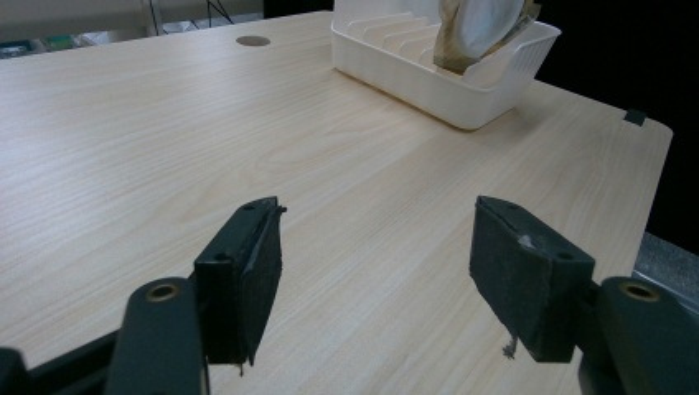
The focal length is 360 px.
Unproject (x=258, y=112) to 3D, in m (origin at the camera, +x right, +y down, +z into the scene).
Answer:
(-0.093, -0.086, 0.363)

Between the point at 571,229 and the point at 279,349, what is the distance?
236mm

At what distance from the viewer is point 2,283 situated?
0.190 meters

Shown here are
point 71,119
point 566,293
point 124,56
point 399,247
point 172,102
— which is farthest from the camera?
point 124,56

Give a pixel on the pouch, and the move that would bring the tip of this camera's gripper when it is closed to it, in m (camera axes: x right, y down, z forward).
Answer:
(482, 28), offset (0.115, -0.167, 0.221)

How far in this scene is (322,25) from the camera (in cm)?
62.7

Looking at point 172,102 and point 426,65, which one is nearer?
point 172,102

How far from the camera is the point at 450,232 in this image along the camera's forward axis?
0.261m

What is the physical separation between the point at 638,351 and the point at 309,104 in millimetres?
368

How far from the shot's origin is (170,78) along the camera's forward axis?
39.9 centimetres

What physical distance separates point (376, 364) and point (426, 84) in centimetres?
28.5

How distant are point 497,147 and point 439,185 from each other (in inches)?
4.06

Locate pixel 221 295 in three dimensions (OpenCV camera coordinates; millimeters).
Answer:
(-25, 19, 69)

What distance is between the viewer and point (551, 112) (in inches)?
17.53

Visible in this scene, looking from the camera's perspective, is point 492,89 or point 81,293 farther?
point 492,89

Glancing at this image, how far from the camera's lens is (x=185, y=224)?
0.778ft

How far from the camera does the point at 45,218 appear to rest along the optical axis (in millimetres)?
227

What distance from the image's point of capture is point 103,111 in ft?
1.083
